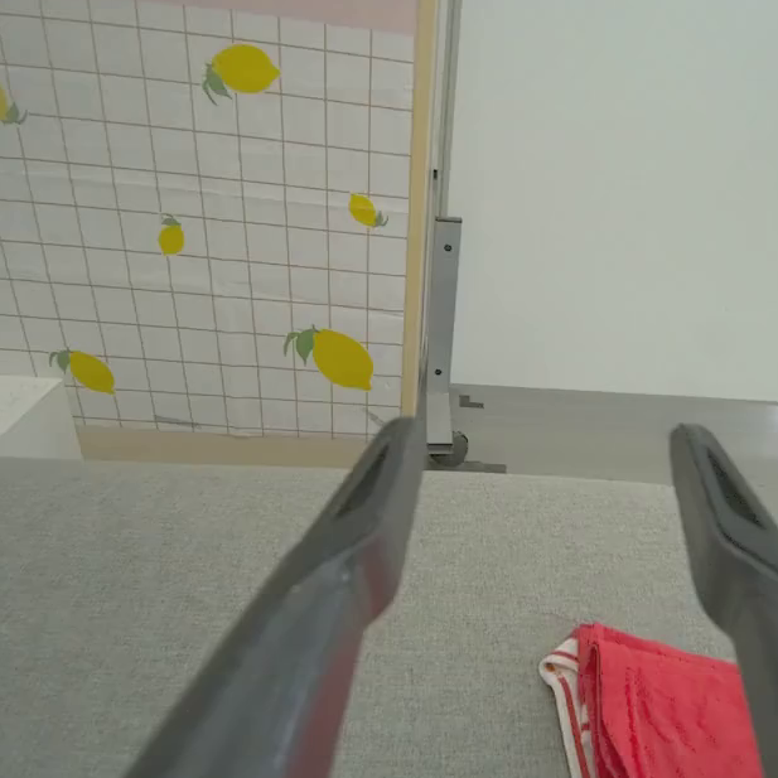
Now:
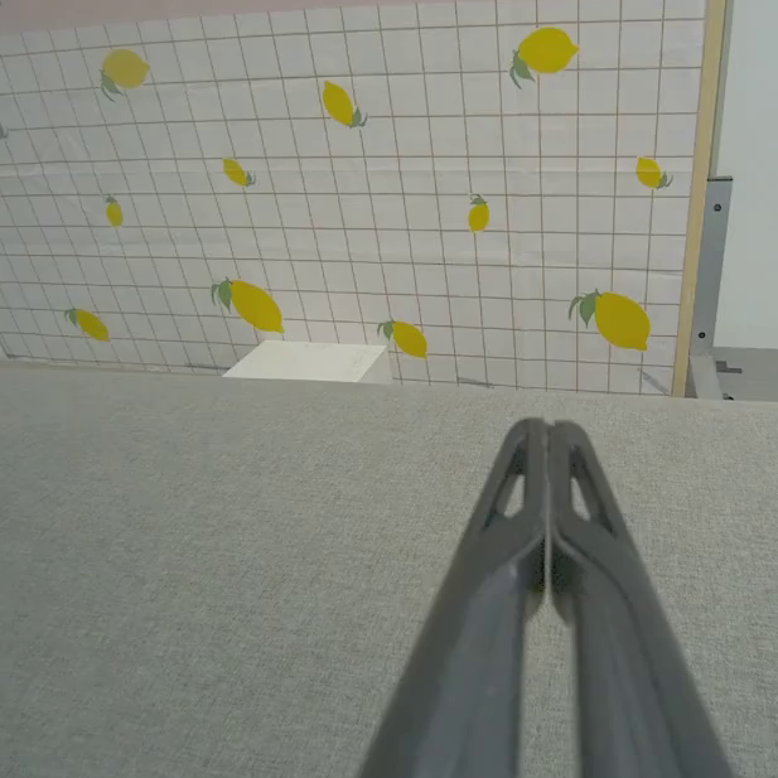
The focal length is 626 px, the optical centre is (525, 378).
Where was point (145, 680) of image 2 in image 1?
out of view
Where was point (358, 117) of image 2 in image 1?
[15, 114]
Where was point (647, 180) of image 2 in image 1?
[361, 218]
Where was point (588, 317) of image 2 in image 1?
[305, 354]
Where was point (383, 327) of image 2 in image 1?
[57, 357]
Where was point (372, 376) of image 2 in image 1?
[35, 417]
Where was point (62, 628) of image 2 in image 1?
out of view
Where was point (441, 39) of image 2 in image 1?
[120, 38]
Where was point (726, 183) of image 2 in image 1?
[456, 224]
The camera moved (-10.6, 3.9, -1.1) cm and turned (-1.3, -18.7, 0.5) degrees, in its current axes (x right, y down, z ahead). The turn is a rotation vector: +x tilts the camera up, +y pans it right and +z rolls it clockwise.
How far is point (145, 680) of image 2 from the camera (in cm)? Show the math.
Same point in image 1: out of view, so can't triangulate
Estimated depth ≈ 24.1 cm
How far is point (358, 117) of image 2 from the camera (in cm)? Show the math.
Same point in image 1: (15, 114)
Lens distortion: too large to triangulate
Estimated depth ≈ 84.4 cm
